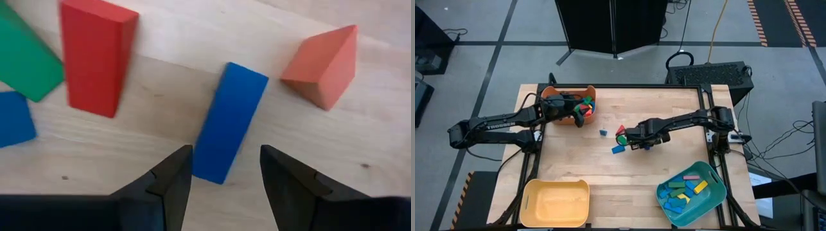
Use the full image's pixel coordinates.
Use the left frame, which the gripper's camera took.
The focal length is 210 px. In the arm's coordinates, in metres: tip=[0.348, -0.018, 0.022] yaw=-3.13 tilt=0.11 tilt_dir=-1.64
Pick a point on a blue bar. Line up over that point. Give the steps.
Blue bar: pixel (229, 121)
Going straight down, the gripper lands at: (224, 141)
Error right in the picture ≈ 0.002 m
Error up in the picture ≈ 0.013 m
Picture right, in the arm's axes = (cos(yaw), sin(yaw)) = (cos(-3.13), sin(-3.13)) = (-1.000, -0.012)
Picture up, in the arm's axes = (-sin(yaw), cos(yaw)) = (0.012, -1.000)
Move = error right × picture right + error up × picture up = 0.002 × (-1.000, -0.012) + 0.013 × (0.012, -1.000) = (-0.002, -0.013) m
Target = tip + move = (0.348, -0.018) + (-0.002, -0.013) = (0.346, -0.031) m
Distance to move = √((-0.002)² + (-0.013)²) = 0.013 m
Lined up before the move (within 0.02 m)? 0.013 < 0.02, so yes
